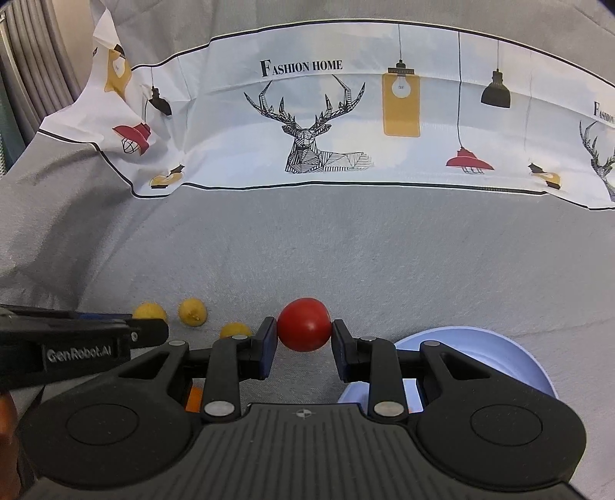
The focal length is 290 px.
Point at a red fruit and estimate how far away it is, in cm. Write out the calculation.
Pixel: (304, 324)
Edge pixels: (304, 297), (304, 352)
Apparent span = 352 − 297 = 55 px
True span ≈ 2.7 cm
Distance = focal length × true span ÷ apparent span = 290 × 2.7 ÷ 55 = 14.2 cm
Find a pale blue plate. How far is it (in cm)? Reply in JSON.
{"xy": [499, 362], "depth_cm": 18.6}
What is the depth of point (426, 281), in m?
0.256
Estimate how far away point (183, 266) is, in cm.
29.9
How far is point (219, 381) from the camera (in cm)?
6.9
